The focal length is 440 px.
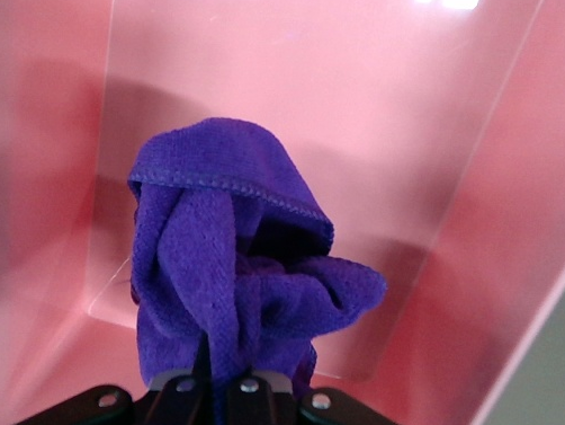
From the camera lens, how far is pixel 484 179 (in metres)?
0.246

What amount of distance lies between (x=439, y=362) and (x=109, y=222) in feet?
0.712

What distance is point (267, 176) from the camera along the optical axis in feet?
0.495

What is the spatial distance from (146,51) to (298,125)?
0.096m

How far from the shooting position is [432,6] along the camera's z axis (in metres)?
0.226

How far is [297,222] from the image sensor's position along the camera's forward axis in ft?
0.524

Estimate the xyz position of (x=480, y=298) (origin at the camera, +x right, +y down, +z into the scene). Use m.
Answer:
(0.100, 0.043, 0.227)

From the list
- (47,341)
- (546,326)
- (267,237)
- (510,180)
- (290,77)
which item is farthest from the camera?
(546,326)

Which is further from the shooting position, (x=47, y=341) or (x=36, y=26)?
(x=47, y=341)

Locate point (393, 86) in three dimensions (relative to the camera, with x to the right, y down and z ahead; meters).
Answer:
(0.062, -0.071, 0.244)

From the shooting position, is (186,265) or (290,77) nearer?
(186,265)

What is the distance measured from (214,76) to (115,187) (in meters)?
0.095

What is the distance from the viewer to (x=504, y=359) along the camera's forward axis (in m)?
0.198

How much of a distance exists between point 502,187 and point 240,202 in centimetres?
15.2

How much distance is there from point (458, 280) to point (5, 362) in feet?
0.819

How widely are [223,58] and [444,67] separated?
0.399 ft

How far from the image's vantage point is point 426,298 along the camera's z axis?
0.283m

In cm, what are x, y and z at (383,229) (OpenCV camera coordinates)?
(6.4, 1.0, 28.2)

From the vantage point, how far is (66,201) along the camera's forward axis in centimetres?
24.1

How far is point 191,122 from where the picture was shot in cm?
25.3

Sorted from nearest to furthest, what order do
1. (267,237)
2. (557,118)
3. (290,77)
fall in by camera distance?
(267,237) < (557,118) < (290,77)

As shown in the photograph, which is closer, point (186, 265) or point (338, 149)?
point (186, 265)

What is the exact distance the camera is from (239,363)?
0.422ft
